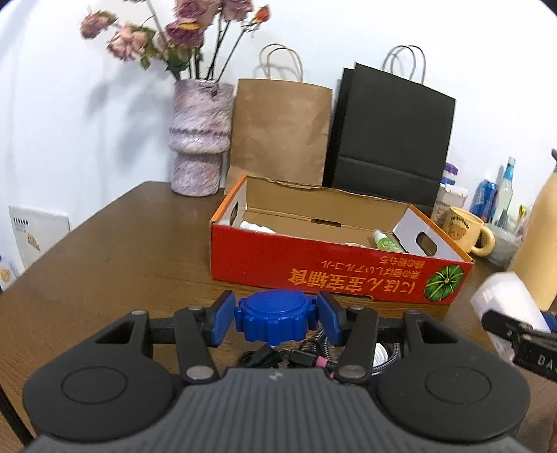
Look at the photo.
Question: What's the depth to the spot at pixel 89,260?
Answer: 27.2 cm

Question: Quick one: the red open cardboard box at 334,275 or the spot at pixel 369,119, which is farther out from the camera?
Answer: the spot at pixel 369,119

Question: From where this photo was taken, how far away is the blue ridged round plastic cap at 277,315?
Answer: 12.6 cm

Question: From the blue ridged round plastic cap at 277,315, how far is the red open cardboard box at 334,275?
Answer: 16.4 cm

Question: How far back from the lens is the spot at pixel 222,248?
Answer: 26.7 cm

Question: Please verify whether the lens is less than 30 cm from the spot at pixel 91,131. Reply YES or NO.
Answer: NO

